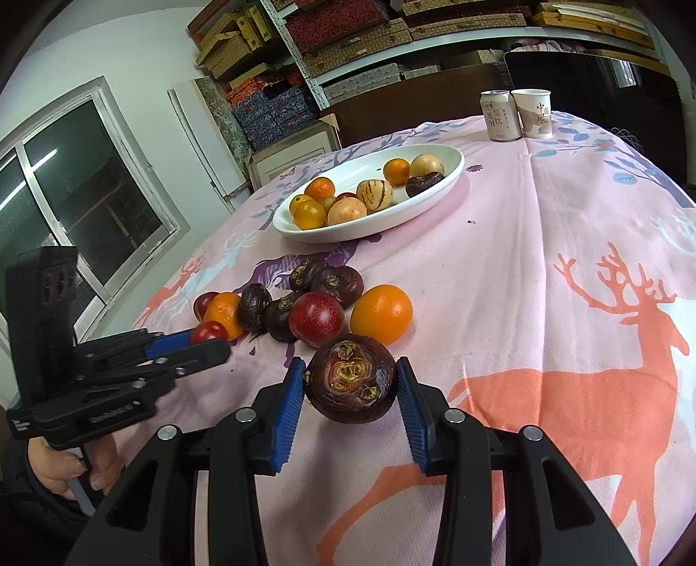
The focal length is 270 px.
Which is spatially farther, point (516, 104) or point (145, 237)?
point (145, 237)

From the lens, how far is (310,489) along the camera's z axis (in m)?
0.108

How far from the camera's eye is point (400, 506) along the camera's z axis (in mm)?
87

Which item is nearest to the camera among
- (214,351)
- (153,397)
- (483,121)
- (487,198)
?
(153,397)

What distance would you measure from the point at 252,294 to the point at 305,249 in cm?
11.0

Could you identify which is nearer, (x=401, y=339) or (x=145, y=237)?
(x=401, y=339)

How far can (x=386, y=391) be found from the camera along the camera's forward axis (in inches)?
4.03

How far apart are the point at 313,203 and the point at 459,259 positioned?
0.184 metres

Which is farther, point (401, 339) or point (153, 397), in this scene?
point (401, 339)

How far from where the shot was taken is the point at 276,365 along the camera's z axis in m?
0.192

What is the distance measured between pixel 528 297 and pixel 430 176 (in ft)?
0.557

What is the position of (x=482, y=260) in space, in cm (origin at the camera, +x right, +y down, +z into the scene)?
(10.1, -1.8, 18.6)

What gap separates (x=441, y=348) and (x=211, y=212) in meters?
1.560

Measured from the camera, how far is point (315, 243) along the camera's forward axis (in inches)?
12.27

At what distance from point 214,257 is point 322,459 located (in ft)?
1.321

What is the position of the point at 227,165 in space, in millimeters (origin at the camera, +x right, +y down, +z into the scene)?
(-736, -726, 1440)

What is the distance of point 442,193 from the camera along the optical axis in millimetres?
240

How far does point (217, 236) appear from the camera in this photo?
1.750ft

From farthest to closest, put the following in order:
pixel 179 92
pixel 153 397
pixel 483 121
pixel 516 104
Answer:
1. pixel 179 92
2. pixel 483 121
3. pixel 516 104
4. pixel 153 397

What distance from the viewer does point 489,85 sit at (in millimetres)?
792

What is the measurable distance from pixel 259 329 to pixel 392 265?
0.125 metres

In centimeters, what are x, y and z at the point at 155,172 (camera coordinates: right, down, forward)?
(-100.8, -59.0, 107.0)

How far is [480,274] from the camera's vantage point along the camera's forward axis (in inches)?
6.92
